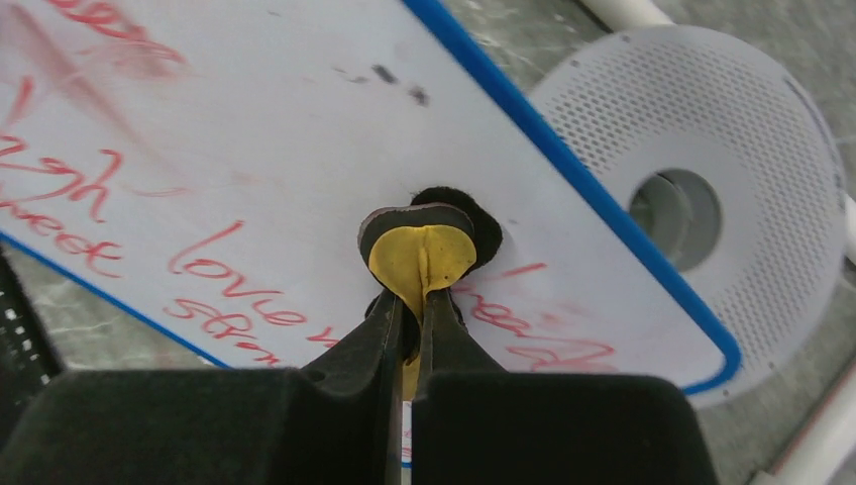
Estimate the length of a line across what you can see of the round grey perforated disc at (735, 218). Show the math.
Physical size ~ 18.8 cm
Opposite edges: (635, 30), (802, 341)
Apparent size = sqrt((802 - 635)**2 + (341 - 30)**2) = 353 px
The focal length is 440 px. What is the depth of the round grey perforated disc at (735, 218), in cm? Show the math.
Distance = focal length * physical size / apparent size = 440 * 18.8 / 353 = 23.4 cm
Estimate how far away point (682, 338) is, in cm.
16.4
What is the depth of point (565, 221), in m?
0.138
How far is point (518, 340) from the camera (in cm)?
17.5
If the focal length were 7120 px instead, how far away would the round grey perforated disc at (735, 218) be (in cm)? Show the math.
Distance = focal length * physical size / apparent size = 7120 * 18.8 / 353 = 379.2 cm
